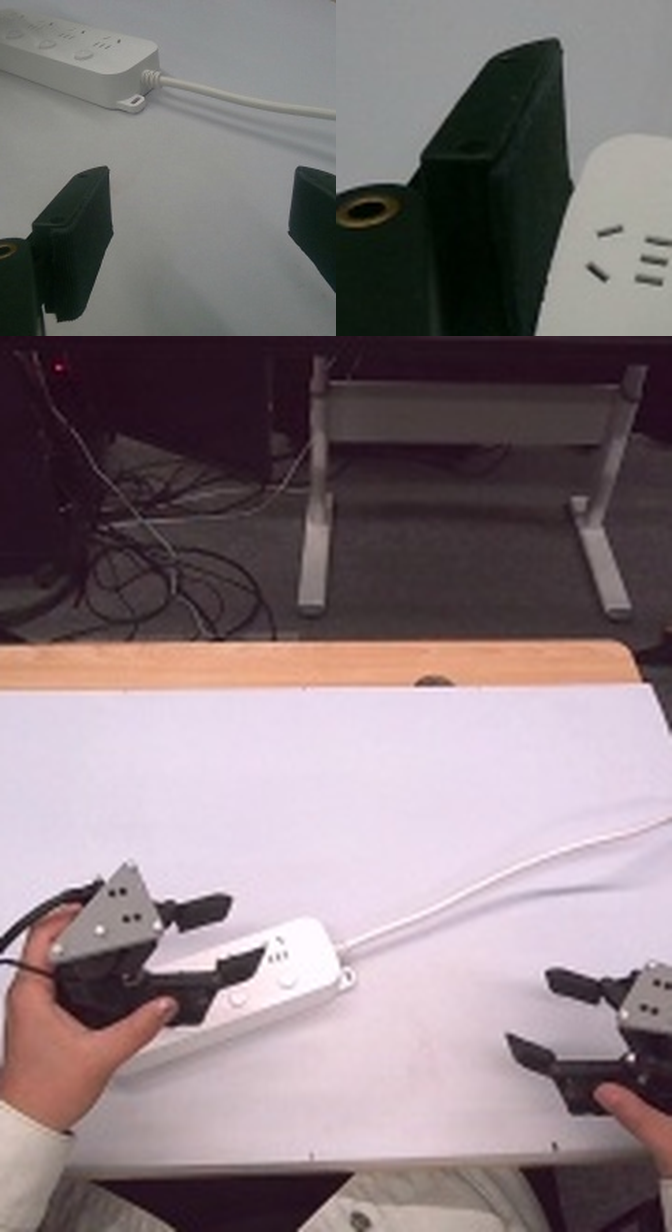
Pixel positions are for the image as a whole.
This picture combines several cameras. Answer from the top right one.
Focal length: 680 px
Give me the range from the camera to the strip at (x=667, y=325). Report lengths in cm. 17.3 cm
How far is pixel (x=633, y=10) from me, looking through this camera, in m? 0.310 m
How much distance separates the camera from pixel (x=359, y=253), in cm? 7.5 cm
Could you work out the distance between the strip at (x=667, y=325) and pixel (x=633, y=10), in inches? 7.1 in
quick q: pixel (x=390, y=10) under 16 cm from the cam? No
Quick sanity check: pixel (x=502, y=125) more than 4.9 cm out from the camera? Yes
